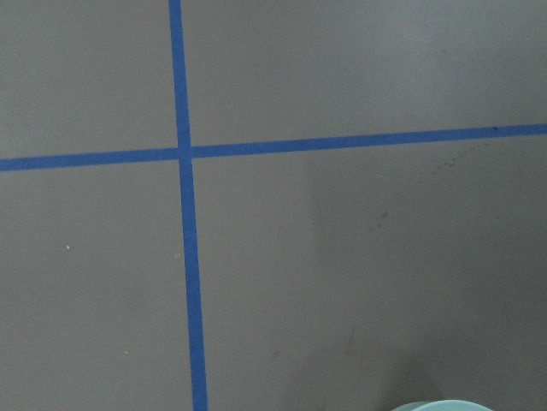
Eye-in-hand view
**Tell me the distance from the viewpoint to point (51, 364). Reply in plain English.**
Relative to the camera, point (51, 364) sits at a depth of 27.4 cm.

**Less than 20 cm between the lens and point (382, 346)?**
no

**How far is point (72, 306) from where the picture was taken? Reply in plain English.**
Point (72, 306) appears at a camera distance of 28.3 cm.

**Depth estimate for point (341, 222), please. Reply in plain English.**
Measured from the camera, point (341, 222) is 31.7 cm away.

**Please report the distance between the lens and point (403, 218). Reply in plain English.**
The z-distance from the camera to point (403, 218) is 32.3 cm.

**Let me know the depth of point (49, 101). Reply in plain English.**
The estimated depth of point (49, 101) from the camera is 31.2 cm.

